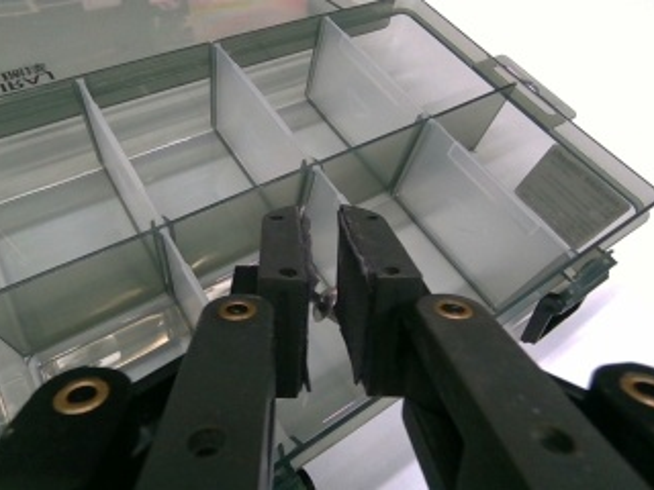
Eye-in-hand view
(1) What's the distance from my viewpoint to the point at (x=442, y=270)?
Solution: 172 millimetres
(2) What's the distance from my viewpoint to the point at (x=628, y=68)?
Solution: 276 millimetres
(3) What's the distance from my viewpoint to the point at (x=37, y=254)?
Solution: 143 millimetres
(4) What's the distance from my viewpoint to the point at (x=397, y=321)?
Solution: 77 millimetres
